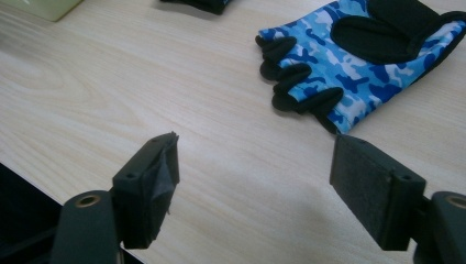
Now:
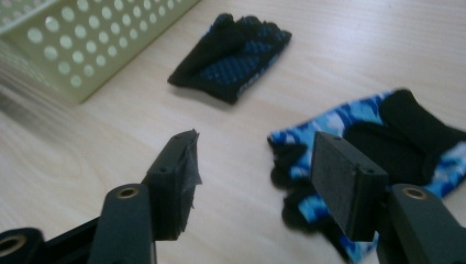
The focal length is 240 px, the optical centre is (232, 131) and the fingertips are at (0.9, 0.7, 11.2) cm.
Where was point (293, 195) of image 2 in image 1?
[283, 82]
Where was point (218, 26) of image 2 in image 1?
out of view
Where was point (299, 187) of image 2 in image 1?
[289, 76]
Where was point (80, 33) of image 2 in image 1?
out of view
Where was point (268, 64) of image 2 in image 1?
out of view
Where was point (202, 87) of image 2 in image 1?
[187, 1]
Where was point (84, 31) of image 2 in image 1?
out of view
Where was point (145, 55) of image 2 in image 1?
out of view
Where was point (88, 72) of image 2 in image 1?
out of view
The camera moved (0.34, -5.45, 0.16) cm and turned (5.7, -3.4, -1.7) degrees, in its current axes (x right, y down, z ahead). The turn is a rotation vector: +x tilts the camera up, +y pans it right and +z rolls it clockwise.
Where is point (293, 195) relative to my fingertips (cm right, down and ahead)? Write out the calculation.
In image 1: (283, 82)
Lens distortion: small
With the camera's turn undone = (283, 82) rotated by (-5.7, 3.4, 1.7) degrees = (298, 108)
Shift in y = 108 − 195 = -87 px
Pixels from centre = 108 − 131 = -23 px
Depth = (focal length × move down − pixels from centre × move ahead) / shift = (240 × (-5.45) − (-23) × 0.16) / (-87) = (-1308 − (-3.68)) / (-87) = -1304.32 / (-87) = 15.0 cm
Right of the camera = (x − centre x) × depth / focal length = (293 − 232) × 15.0 / 240 = 3.8 cm
Down from the camera = (y − centre y) × depth / focal length = (195 − 131) × 15.0 / 240 = 4.0 cm
From the fingertips = (right, down, depth) − fingertips = (3.8, 4.0, 15.0) − (0.9, 0.7, 11.2) = (2.9, 3.3, 3.8) cm
Between the fingers? no
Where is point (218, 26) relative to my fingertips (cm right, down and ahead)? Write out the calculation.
In image 1: out of view, so can't triangulate
Estimated depth ≈ 24.0 cm
Right of the camera = (x − centre x) × depth / focal length = (218 − 232) × 24.0 / 240 = -1.4 cm
Down from the camera = (y − centre y) × depth / focal length = (26 − 131) × 24.0 / 240 = -10.5 cm
From the fingertips = (right, down, depth) − fingertips = (-1.4, -10.5, 24.0) − (0.9, 0.7, 11.2) = (-2.3, -11.2, 12.8) cm
Between the fingers? no
